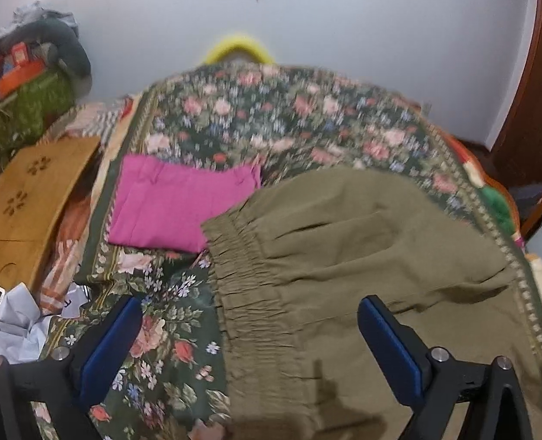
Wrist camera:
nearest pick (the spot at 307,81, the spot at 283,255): The spot at 283,255
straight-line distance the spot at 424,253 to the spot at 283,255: 16.2cm
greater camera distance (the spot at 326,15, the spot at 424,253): The spot at 326,15
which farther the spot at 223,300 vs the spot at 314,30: The spot at 314,30
